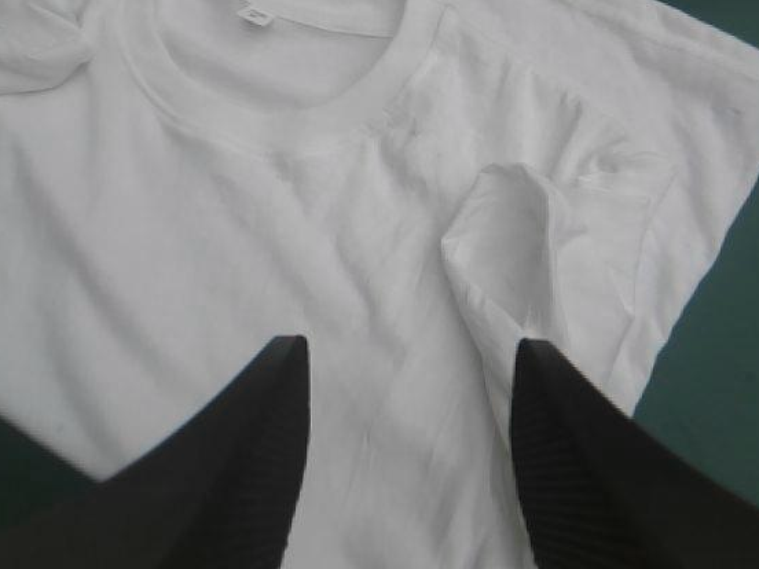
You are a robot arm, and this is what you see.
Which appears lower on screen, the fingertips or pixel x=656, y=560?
Pixel x=656, y=560
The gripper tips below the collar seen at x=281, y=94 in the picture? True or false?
True
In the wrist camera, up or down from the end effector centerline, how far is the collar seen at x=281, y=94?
0.006 meters up
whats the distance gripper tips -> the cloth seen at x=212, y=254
0.217 meters
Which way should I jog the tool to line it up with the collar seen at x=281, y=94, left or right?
Left
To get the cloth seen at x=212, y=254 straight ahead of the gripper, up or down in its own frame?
Down
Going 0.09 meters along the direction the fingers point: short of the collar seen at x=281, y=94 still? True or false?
True
